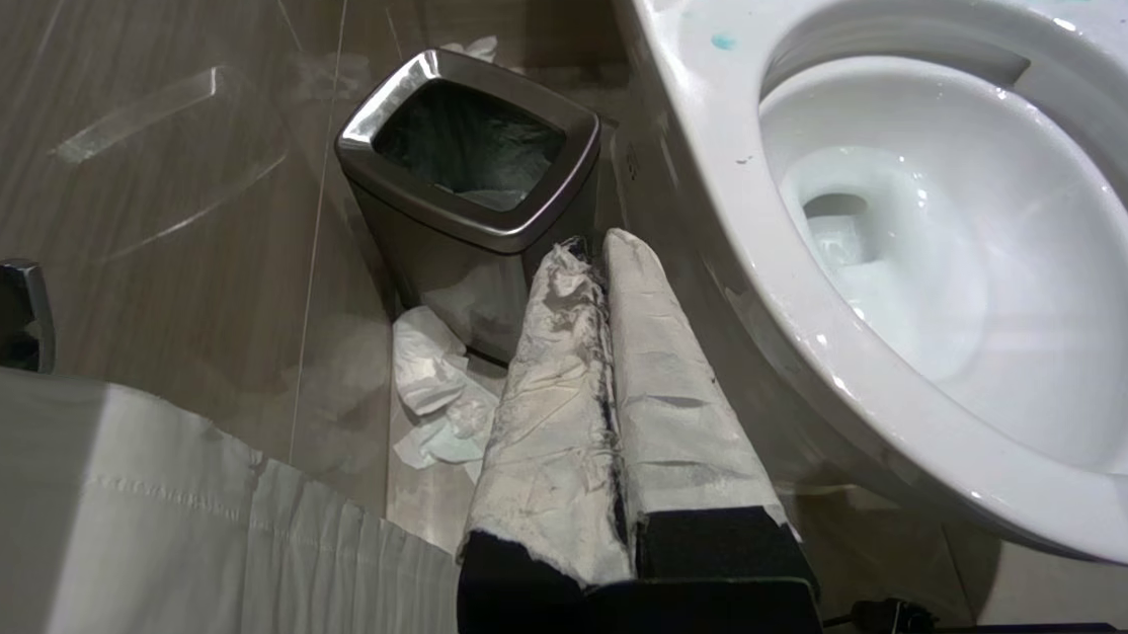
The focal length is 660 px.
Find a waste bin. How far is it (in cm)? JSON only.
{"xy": [466, 147], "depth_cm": 75.0}
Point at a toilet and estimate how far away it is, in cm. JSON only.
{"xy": [898, 142], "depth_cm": 60.0}
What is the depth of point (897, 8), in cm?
53.0
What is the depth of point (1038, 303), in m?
0.521
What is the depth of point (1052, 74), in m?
0.522
